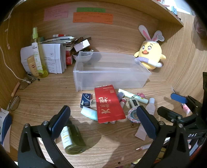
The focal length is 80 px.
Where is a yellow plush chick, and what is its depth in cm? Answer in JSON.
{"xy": [151, 56], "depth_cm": 34.8}
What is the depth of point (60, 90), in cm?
24.1
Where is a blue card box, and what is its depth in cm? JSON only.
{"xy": [85, 101], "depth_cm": 21.5}
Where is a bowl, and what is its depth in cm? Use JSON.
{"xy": [82, 56], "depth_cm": 33.0}
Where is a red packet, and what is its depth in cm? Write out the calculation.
Position in the image: (108, 103)
Opposite edges: (96, 105), (119, 101)
Size in the image = √((119 - 96)² + (105 - 101)²) = 23 px
Actual size ≈ 5.5 cm
Depth = focal length × actual size / size in the image = 80 × 5.5 / 23 = 19.1 cm
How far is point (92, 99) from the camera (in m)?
0.220
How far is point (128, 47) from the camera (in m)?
0.450
